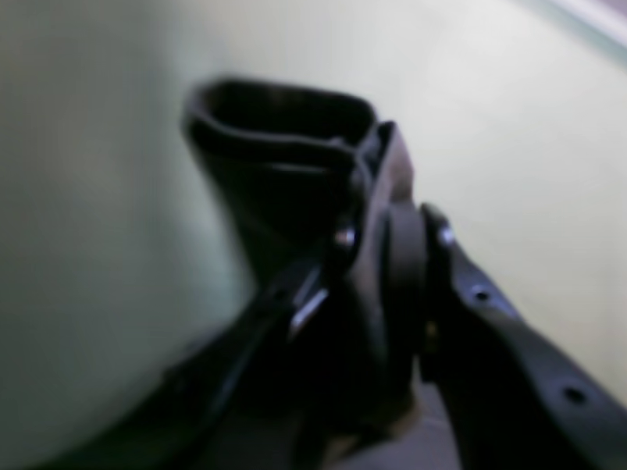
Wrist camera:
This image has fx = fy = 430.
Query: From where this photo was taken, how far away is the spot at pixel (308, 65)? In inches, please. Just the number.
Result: 14.1
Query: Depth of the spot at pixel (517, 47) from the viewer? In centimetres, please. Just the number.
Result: 45.4
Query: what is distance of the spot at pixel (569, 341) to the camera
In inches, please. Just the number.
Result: 10.5
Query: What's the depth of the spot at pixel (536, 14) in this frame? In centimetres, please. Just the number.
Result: 50.6
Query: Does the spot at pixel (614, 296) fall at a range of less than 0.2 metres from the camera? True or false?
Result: False.
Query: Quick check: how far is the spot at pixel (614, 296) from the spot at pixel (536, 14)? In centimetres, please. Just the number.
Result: 38.9
